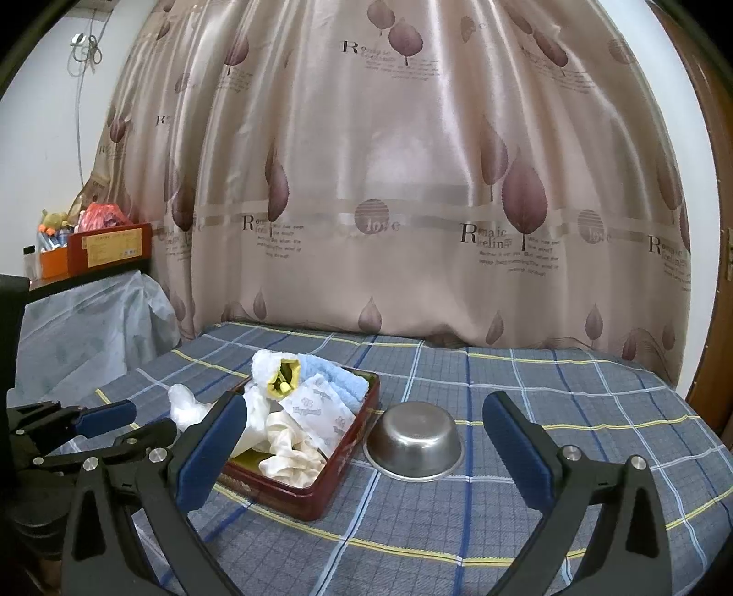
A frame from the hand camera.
The point at [372, 141] is at a depth of 530 mm.
In terms of distance to the camera, between the point at [456, 475] and the point at [219, 211] the larger belongs to the point at [219, 211].
The range from the camera to the point at [488, 198] is 462 mm.
From the look of it, the point at [538, 207] is 420 mm from the camera.
